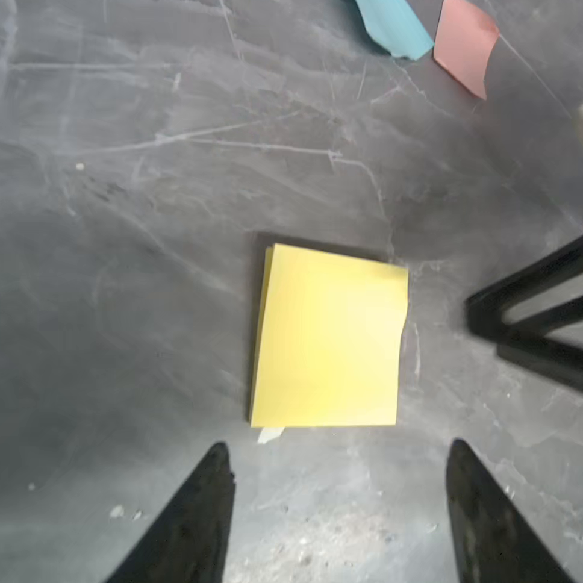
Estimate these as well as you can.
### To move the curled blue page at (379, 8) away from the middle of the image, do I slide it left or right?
right

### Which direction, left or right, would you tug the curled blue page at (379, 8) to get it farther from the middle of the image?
right

